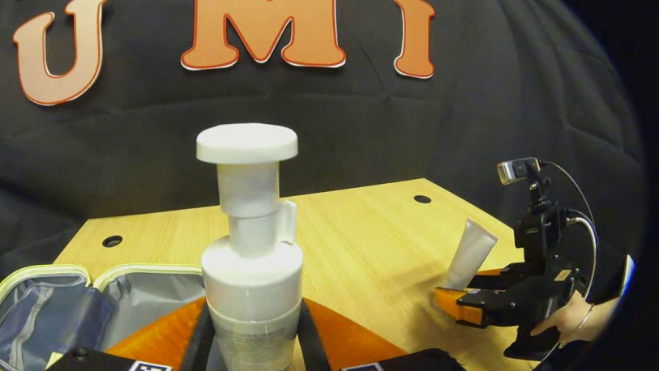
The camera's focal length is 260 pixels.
the desk at pixel <363, 254> depth value: 511 millimeters
d(the spot at pixel <137, 113>, the desk at pixel <363, 254>): 601 millimeters
foreground pick, the spot at pixel <137, 113> vs the spot at pixel <306, 168>: the spot at pixel <137, 113>
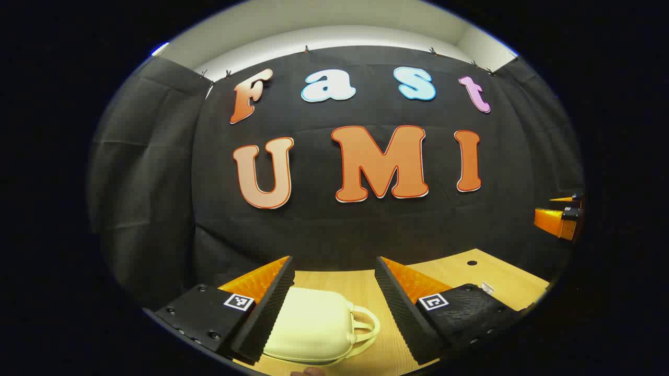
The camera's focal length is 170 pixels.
the spot at pixel <268, 163> depth value: 656 millimeters
d(the spot at pixel <268, 107>, the spot at pixel <413, 168>): 686 millimeters
